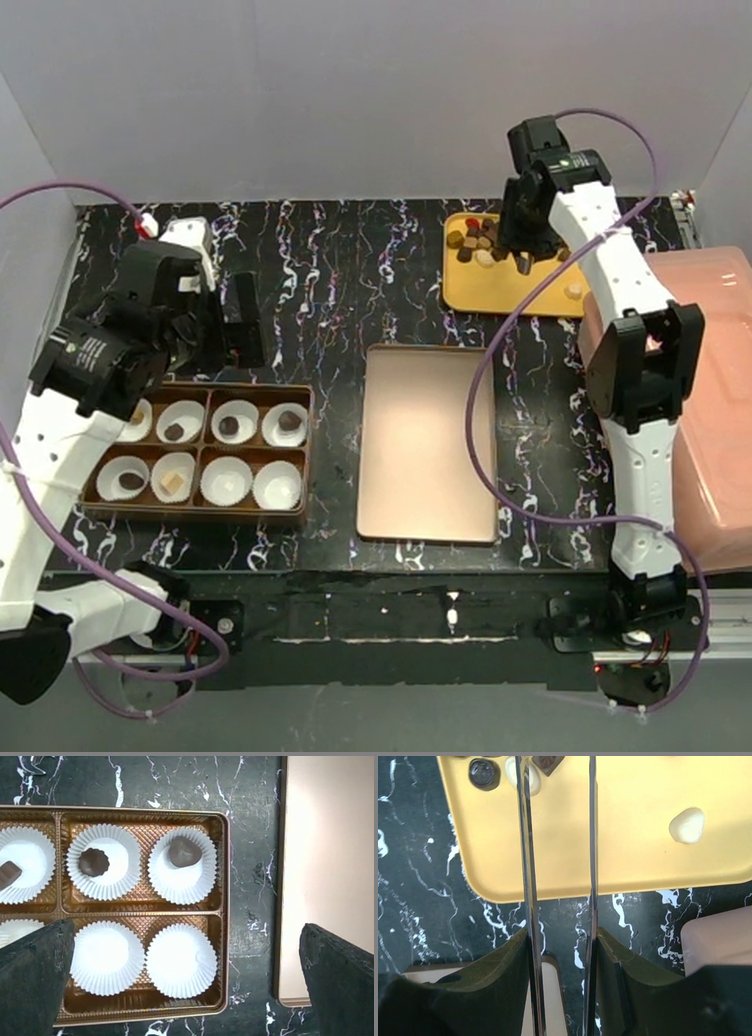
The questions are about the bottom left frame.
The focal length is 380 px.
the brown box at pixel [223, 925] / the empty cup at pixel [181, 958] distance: 6cm
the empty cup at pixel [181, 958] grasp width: 7cm
